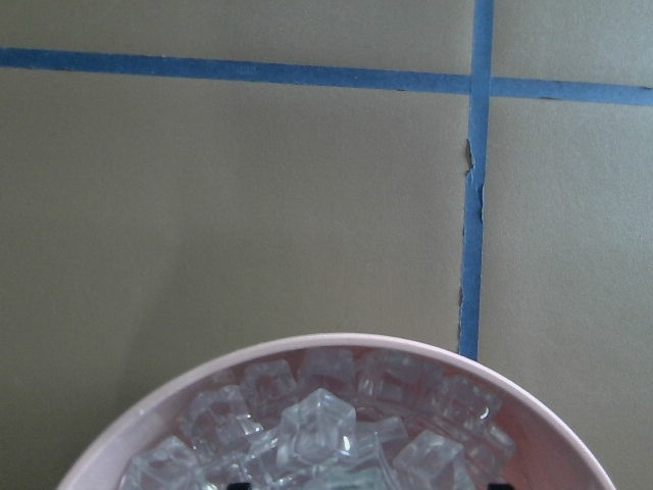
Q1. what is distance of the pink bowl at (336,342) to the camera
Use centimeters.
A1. Approx. 14cm

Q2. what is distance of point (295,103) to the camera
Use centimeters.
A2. Approx. 24cm

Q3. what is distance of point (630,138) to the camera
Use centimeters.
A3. Approx. 25cm

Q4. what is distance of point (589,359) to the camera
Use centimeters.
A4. Approx. 25cm

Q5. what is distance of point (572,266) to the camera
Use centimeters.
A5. Approx. 25cm

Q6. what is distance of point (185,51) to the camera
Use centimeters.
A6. Approx. 24cm

